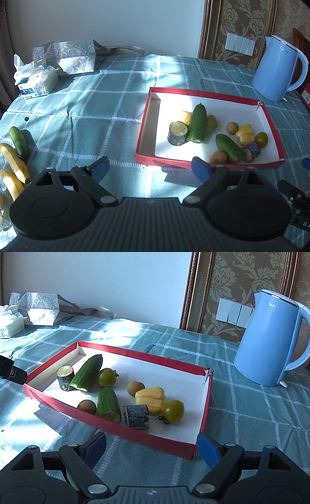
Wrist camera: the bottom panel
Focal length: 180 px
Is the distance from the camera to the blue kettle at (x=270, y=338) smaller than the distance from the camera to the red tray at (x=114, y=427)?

nope

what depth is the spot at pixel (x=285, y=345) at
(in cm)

35.7

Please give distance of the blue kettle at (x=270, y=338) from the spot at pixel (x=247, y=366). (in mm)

97

